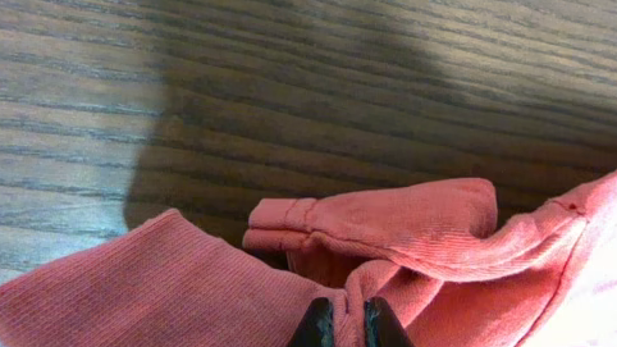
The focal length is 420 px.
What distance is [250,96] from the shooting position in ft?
0.534

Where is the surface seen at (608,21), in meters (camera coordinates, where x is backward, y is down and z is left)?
(-0.192, -0.076, -0.150)

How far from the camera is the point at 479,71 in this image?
18.2cm

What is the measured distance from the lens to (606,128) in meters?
0.204

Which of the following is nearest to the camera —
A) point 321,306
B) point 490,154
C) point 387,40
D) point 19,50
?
point 321,306

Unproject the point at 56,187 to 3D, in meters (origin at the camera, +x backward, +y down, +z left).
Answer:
(-0.155, 0.005, 0.088)

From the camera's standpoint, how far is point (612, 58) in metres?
0.197

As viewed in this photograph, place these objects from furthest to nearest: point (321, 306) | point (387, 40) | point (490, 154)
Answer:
1. point (490, 154)
2. point (387, 40)
3. point (321, 306)

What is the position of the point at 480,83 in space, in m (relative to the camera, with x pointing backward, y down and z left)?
(-0.183, -0.041, -0.079)

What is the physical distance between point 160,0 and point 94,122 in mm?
49

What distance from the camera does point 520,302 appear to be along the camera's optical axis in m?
0.158

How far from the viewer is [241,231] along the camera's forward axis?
0.172m

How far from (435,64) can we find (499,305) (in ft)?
0.340

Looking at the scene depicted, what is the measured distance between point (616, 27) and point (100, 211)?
0.250 m

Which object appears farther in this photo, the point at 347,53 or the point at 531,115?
the point at 531,115

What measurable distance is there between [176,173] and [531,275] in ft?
0.482

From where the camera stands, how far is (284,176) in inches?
6.76

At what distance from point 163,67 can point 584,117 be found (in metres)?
0.199

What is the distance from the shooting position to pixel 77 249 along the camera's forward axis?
160 millimetres

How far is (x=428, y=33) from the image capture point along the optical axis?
0.173 metres

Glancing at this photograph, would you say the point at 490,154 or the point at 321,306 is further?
the point at 490,154

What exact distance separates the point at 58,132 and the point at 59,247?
0.042 m
